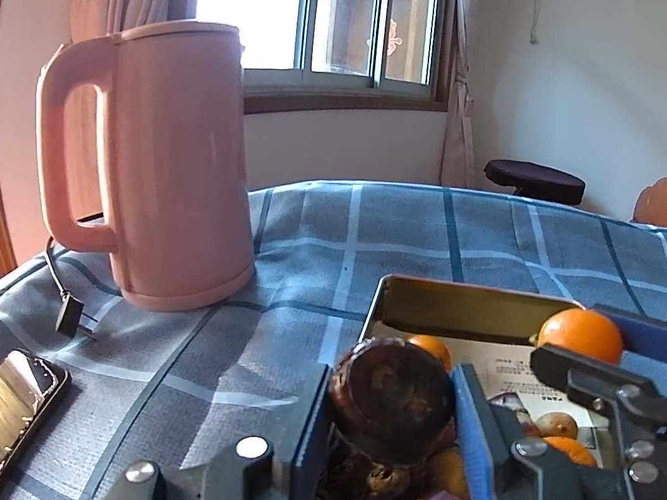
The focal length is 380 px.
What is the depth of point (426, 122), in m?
2.111
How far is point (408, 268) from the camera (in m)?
0.364
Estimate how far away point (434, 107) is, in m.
2.118
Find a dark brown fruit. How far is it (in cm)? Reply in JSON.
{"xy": [390, 392], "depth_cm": 10.4}
